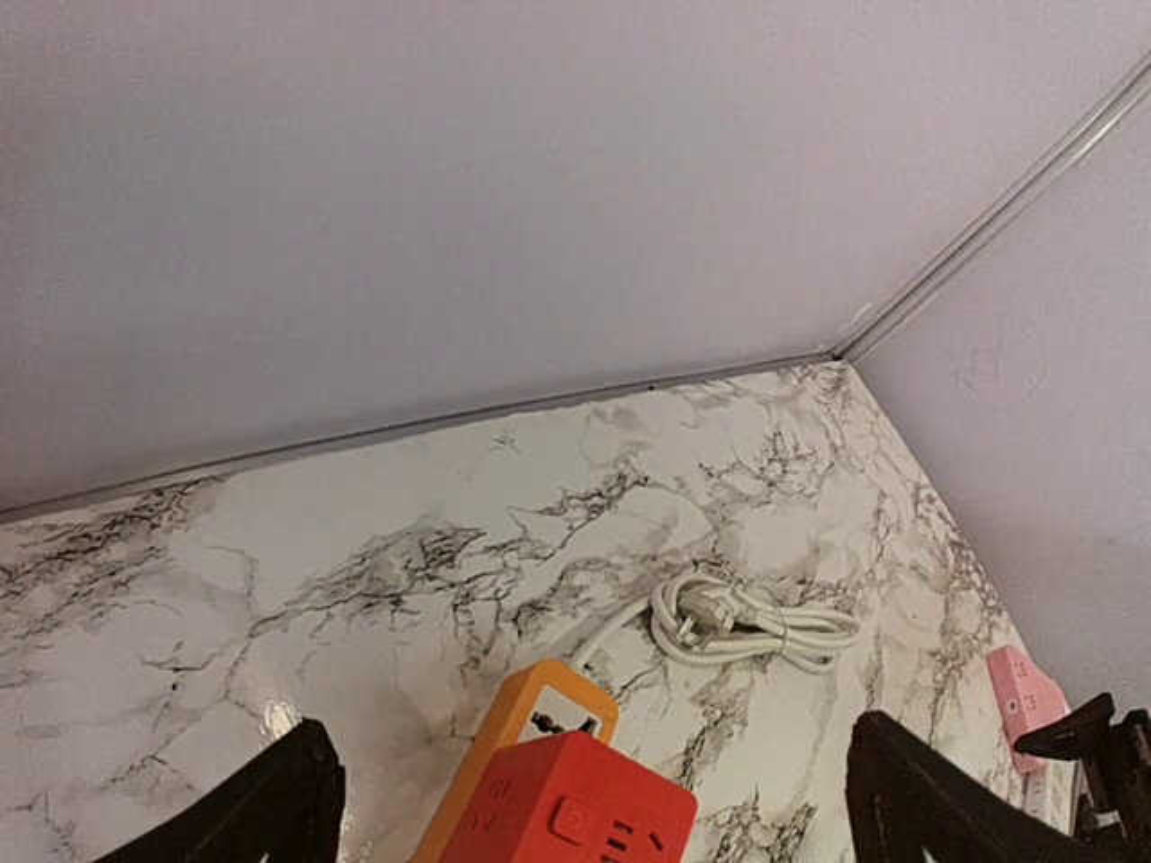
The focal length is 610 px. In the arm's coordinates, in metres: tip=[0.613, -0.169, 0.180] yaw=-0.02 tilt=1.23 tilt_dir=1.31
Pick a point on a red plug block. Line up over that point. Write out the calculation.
Red plug block: pixel (562, 799)
Where the gripper would land: (353, 814)
Error right in the image ≈ 0.042 m
Error up in the image ≈ 0.006 m
Image right, in the arm's axes = (cos(yaw), sin(yaw)) = (cos(-0.02), sin(-0.02)) = (1.000, -0.020)
Image up, in the arm's axes = (-sin(yaw), cos(yaw)) = (0.020, 1.000)
Move = error right × image right + error up × image up = 0.042 × (1.000, -0.020) + 0.006 × (0.020, 1.000) = (0.042, 0.005) m
Goal = tip + move = (0.613, -0.169) + (0.042, 0.005) = (0.655, -0.164) m
Length of the move = √(0.042² + 0.005²) = 0.042 m
Lined up before moving (within 0.02 m)? 0.042 ≥ 0.02, so no
